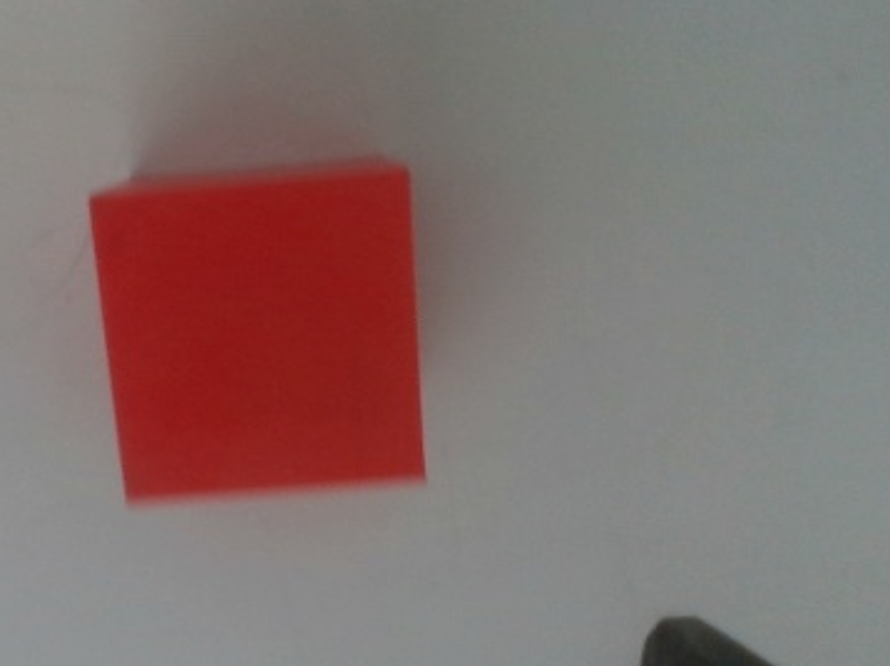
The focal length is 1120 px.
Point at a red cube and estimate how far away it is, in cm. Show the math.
Location: (262, 329)
Edge pixels: (248, 172), (274, 491)
Span in pixels = √((274 - 248)² + (491 - 172)²) = 320 px
Physical span ≈ 5.0 cm
Distance from the camera = focal length × physical span / span in pixels = 1120 × 5.0 / 320 = 17.5 cm
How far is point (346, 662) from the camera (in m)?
0.244
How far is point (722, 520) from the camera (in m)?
0.234
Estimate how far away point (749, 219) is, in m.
0.219
